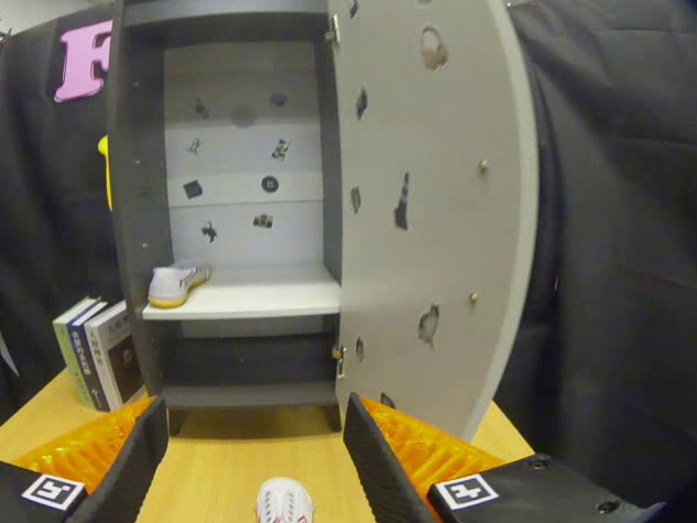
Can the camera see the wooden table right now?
Yes
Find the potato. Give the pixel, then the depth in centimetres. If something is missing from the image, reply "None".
None
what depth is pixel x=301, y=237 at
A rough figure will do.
80 cm
